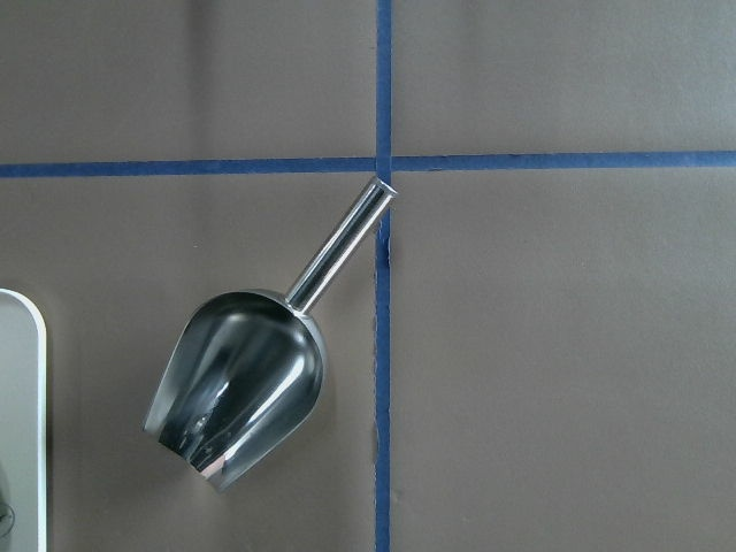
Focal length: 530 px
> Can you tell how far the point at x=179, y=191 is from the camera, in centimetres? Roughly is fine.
38 cm, roughly.
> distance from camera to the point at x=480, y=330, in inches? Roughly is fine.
Somewhere near 14 in.
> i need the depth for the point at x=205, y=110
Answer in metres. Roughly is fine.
Roughly 0.38 m.
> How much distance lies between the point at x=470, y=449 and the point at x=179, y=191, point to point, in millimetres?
About 273 mm, straight-line.
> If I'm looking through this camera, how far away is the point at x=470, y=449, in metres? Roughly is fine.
That's 0.36 m.
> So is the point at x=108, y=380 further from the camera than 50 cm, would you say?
No
